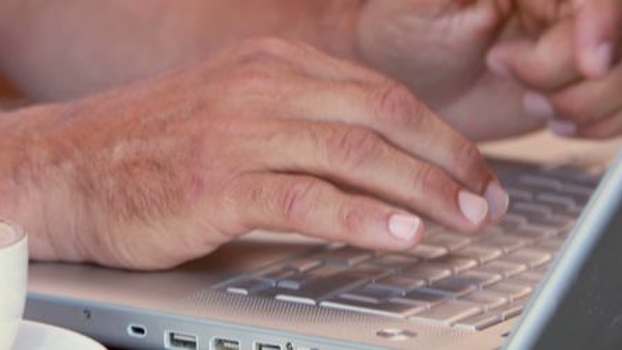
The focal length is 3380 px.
Operator: Estimate the camera's range to the laptop keyboard.
A) 1.28 m
B) 2.39 m
Robot: A)
